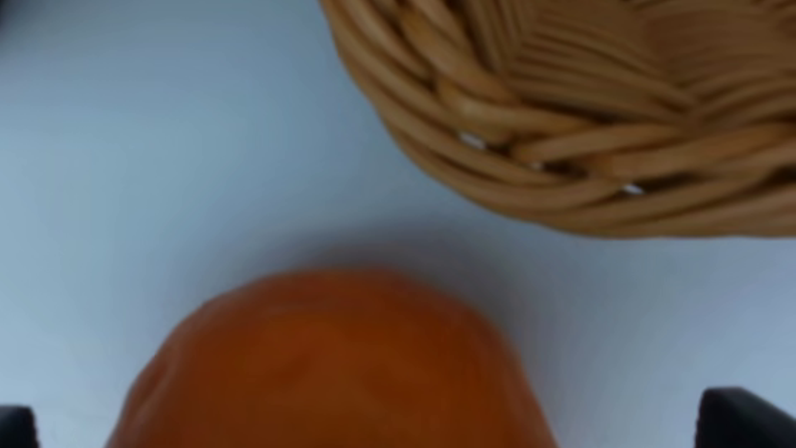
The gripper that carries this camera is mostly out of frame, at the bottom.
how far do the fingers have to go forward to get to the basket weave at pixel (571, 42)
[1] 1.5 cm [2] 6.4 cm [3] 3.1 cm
[1]
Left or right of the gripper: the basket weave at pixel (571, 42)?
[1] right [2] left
[1]
